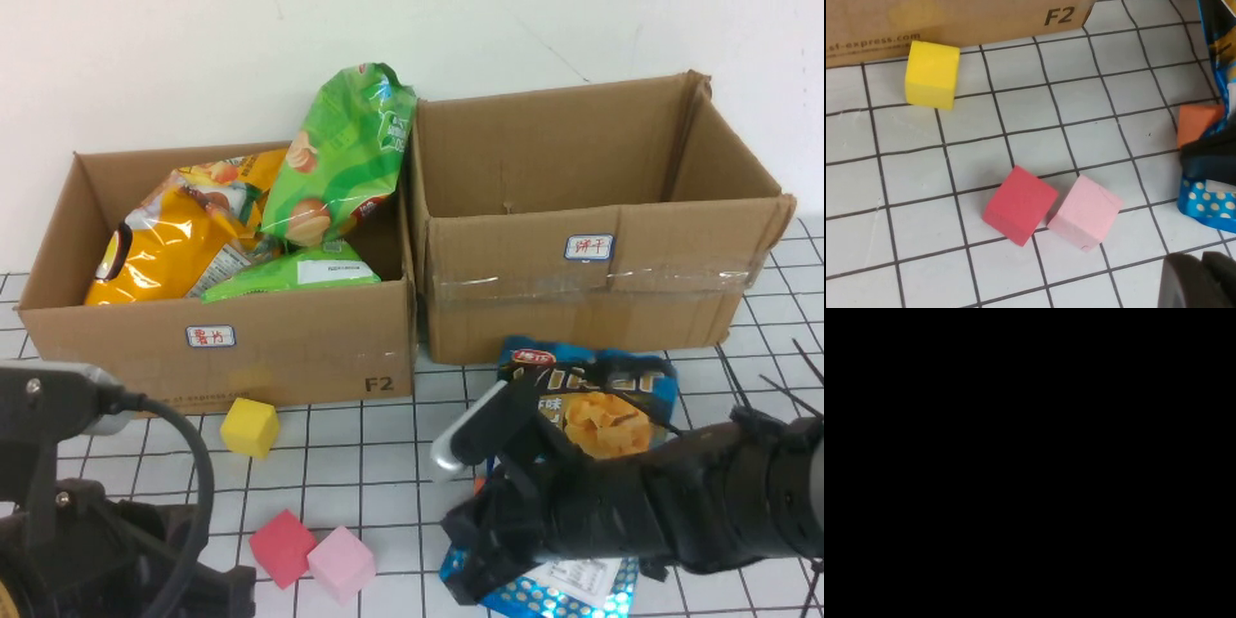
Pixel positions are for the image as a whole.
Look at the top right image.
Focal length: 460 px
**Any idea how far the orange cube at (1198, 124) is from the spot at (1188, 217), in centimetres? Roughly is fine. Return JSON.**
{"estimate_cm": 8}

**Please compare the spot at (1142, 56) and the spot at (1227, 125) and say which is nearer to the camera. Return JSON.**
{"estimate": "spot at (1227, 125)"}

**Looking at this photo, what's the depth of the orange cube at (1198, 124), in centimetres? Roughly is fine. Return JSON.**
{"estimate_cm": 38}

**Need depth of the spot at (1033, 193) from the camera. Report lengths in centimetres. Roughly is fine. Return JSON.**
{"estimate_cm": 31}

